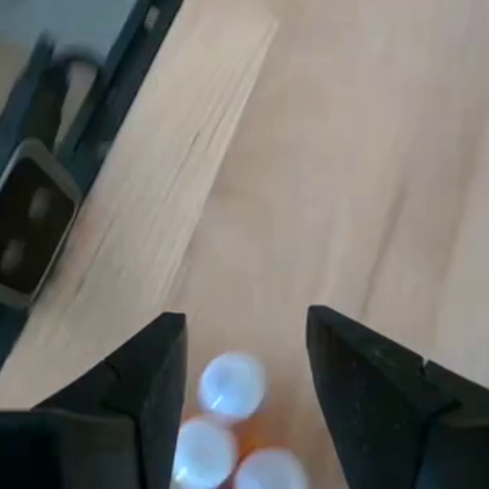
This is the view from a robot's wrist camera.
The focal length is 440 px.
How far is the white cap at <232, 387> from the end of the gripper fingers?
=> 18 millimeters
